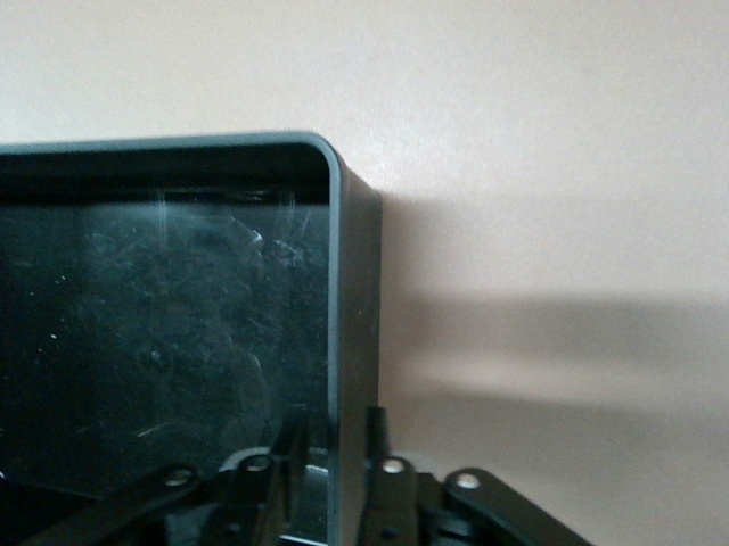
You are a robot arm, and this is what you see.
**Question:** The surface at x=147, y=27 — depth (inches)? Leave out the unit.
**Answer:** 11.2

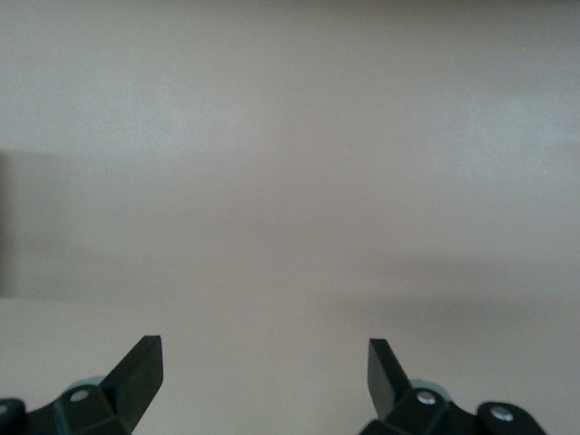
**Question:** The surface at x=449, y=336 — depth (inches)? Leave out the unit.
**Answer:** 23.4

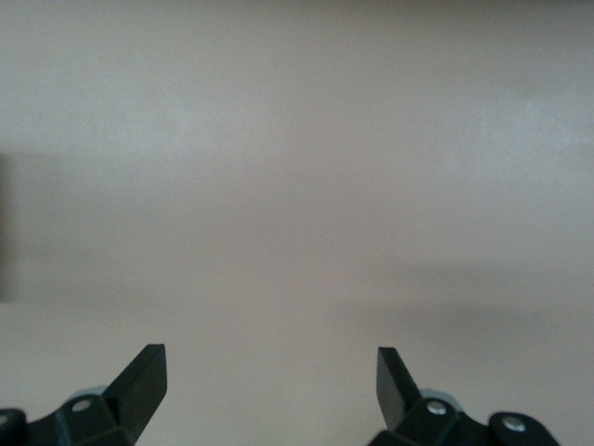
**Question:** The surface at x=146, y=421 — depth (inches)? Leave out the unit.
**Answer:** 5.1

